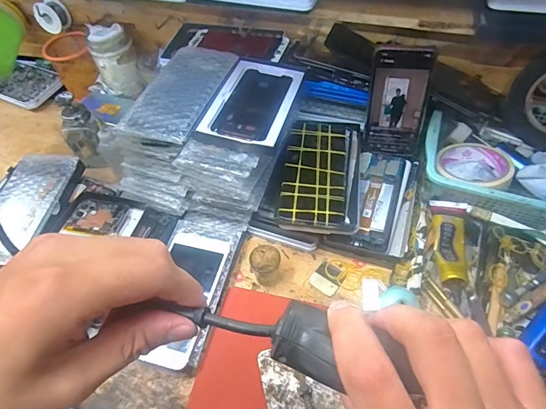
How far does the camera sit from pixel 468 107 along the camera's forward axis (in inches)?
19.23

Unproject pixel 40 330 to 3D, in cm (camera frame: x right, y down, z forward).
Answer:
(-9.7, 5.3, 15.5)

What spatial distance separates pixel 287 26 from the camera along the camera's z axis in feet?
1.852

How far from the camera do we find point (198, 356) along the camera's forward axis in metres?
0.401

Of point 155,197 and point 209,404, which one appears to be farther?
point 155,197

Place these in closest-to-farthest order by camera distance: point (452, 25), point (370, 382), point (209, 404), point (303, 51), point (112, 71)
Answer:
point (370, 382) → point (209, 404) → point (452, 25) → point (303, 51) → point (112, 71)

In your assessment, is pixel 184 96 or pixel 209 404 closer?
pixel 209 404

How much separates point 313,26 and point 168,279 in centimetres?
49.2

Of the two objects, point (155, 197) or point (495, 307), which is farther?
point (155, 197)

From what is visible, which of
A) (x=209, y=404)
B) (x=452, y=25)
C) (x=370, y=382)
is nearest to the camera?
(x=370, y=382)

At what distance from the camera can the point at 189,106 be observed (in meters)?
0.437

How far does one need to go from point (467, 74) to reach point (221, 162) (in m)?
0.375

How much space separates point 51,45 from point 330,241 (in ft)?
1.988

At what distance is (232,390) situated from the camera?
392 millimetres

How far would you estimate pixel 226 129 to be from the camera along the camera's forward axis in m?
0.426

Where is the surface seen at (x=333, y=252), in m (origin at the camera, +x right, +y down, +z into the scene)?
(0.080, 0.064, 0.488)

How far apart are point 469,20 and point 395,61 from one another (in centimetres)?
8.8

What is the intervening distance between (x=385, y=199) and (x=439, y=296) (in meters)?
0.136

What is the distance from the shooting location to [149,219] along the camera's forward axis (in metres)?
0.500

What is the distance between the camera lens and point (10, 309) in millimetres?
156

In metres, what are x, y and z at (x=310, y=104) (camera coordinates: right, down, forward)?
(0.056, -0.151, 0.557)

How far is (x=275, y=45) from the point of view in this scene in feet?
1.775

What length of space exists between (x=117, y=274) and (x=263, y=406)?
281 mm
